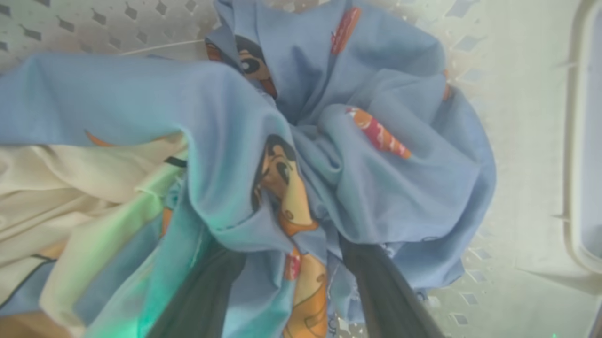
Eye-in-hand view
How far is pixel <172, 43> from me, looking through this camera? Depth: 0.127 m.
